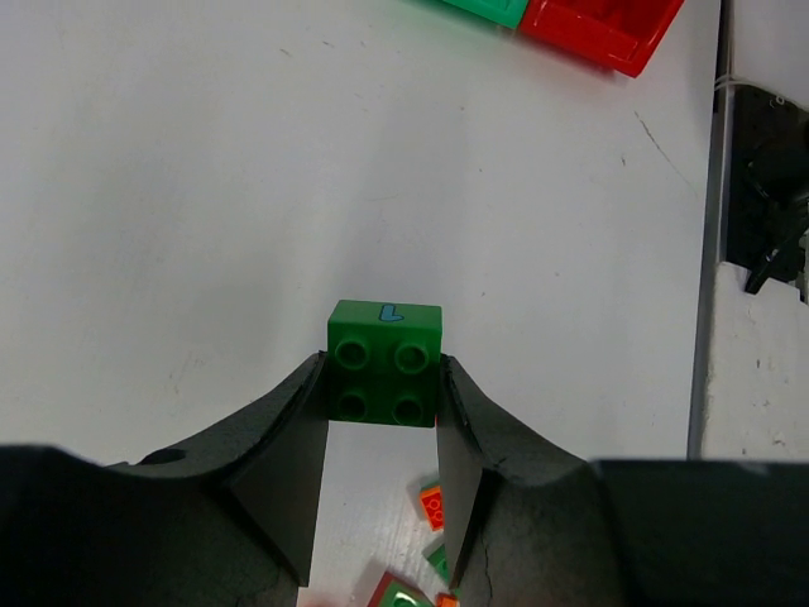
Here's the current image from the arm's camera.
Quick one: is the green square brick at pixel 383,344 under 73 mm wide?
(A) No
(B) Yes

(B) Yes

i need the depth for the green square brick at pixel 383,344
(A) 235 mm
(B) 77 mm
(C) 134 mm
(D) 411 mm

(C) 134 mm

